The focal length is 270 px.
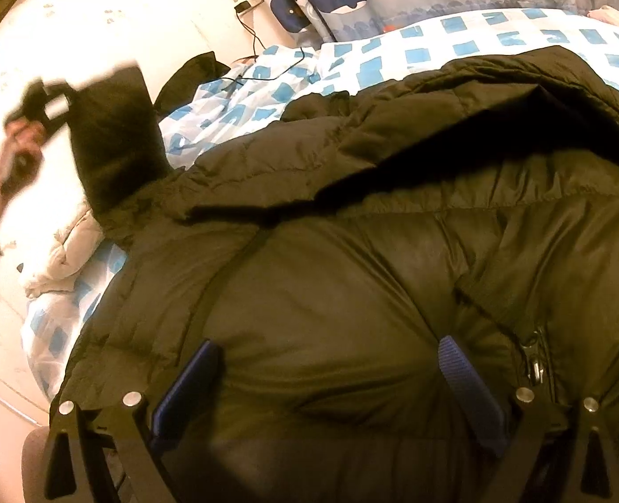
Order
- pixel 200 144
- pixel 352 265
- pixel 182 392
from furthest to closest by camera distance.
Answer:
pixel 200 144 → pixel 352 265 → pixel 182 392

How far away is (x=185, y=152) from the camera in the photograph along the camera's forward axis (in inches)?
22.81

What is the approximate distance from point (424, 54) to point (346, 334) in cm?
61.9

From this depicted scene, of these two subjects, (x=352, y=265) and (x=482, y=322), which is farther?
(x=352, y=265)

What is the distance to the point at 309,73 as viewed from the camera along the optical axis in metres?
0.658

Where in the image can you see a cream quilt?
(61, 251)

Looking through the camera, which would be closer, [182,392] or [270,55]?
[182,392]

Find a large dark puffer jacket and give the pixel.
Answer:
(349, 278)

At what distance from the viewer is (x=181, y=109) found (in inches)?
23.31

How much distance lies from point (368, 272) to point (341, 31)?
1.008 metres

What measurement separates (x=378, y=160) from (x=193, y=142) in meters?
0.580

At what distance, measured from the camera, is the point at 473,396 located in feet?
0.220

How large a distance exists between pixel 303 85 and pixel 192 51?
753 mm

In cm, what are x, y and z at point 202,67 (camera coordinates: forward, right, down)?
(66.2, -35.5, -58.8)

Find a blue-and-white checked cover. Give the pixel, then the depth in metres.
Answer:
(371, 52), 0.522 metres

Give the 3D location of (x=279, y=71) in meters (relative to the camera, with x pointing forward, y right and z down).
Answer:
(0.649, -0.096, -0.523)

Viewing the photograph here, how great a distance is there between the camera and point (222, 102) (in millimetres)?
628

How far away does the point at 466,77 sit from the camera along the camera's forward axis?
130 mm

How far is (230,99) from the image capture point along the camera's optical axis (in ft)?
2.070

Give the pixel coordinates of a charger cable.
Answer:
[251, 31]

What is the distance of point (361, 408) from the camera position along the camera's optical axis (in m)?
0.101
